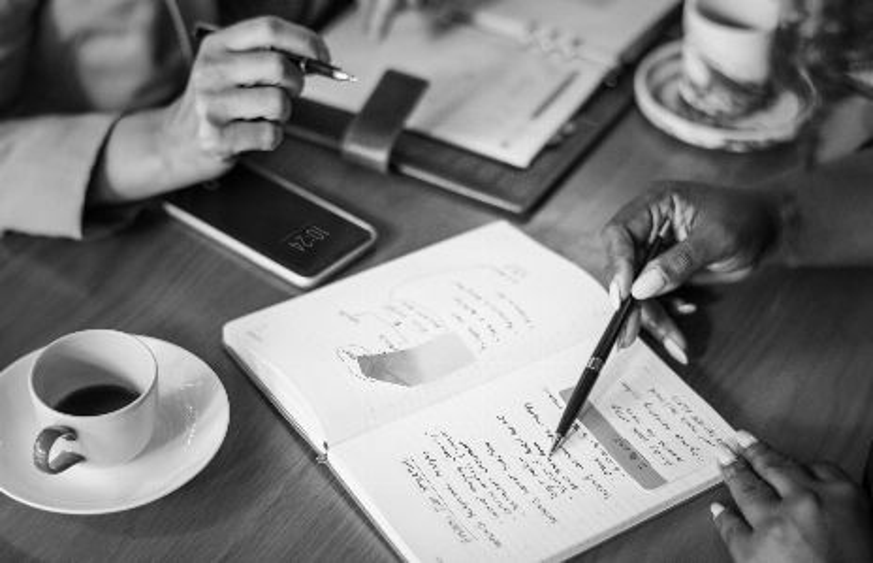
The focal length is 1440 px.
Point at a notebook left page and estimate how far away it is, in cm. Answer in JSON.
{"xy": [416, 328], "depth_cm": 77.0}
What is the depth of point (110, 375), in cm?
70.9
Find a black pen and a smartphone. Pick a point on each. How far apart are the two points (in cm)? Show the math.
Black pen: at (603, 351), depth: about 74.0 cm
Smartphone: at (273, 223), depth: about 84.3 cm
Offset in the image plane: about 19.4 cm
Depth offset = 84.3 - 74.0 = 10.3 cm
Straight-line distance = sqrt(offset in the image plane^2 + depth offset^2) = sqrt(19.4^2 + 10.3^2) = 22.0 cm
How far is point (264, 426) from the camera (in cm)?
72.9
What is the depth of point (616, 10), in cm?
105.2
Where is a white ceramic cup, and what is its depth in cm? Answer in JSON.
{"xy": [93, 400], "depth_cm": 70.3}
